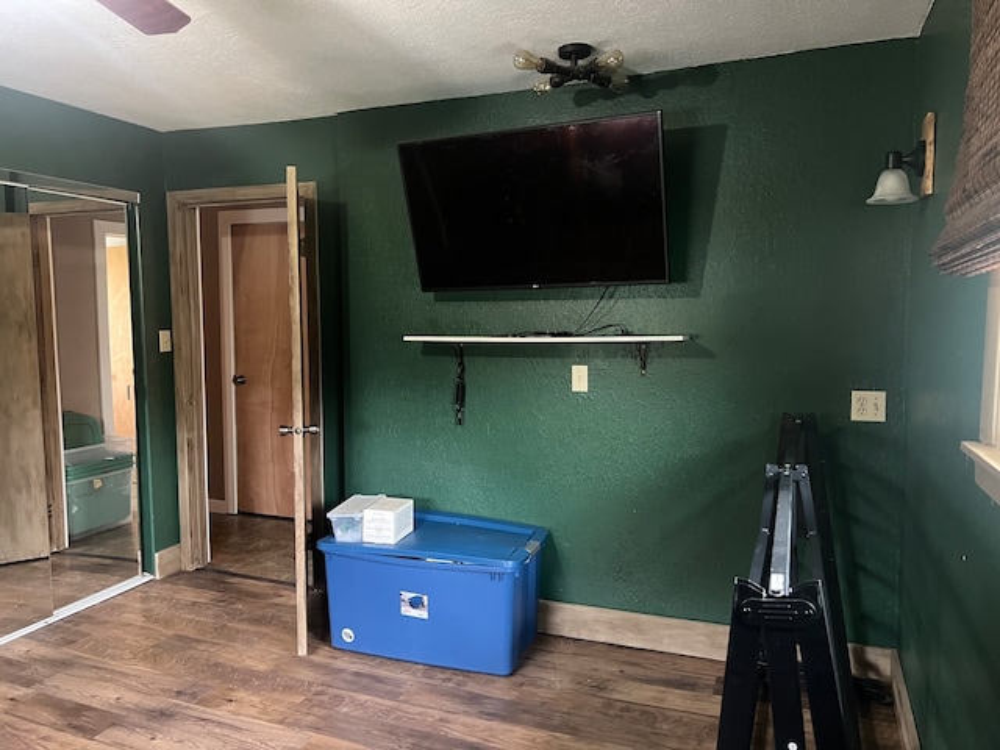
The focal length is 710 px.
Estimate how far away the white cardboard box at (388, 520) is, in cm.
297.1
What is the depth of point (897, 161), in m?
2.268
